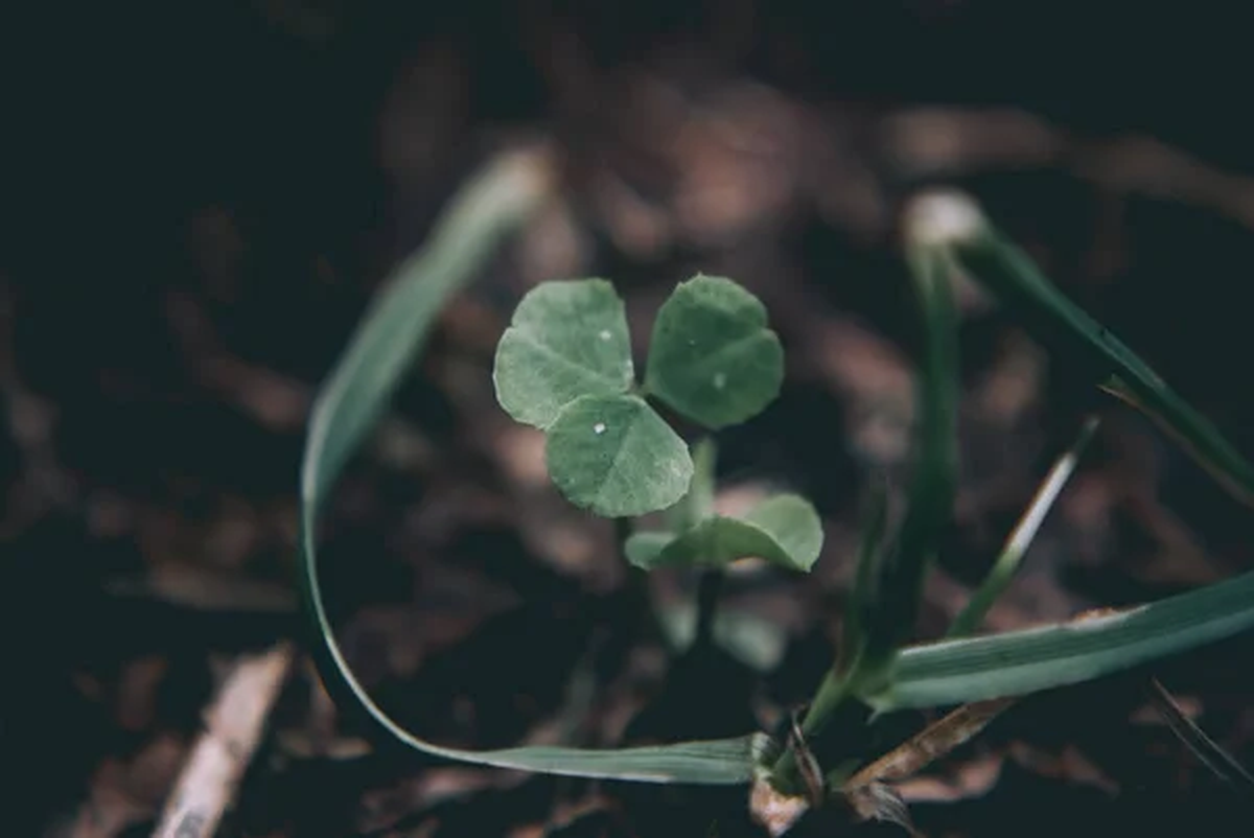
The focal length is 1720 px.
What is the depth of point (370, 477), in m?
0.155
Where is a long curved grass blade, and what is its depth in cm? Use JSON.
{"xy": [356, 419], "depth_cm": 13.8}
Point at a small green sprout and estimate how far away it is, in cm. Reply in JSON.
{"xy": [632, 433], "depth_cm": 12.0}
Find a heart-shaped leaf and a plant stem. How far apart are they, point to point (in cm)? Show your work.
Heart-shaped leaf: at (738, 538), depth ≈ 12.0 cm
Plant stem: at (690, 519), depth ≈ 12.9 cm
Difference across the image ≈ 0.3 cm
Depth difference = 12.9 − 12.0 = 0.9 cm
Distance = √(difference across the image² + depth difference²) = √(0.3² + 0.9²) = 0.9 cm
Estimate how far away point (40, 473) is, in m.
0.147
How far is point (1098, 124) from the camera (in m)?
0.183
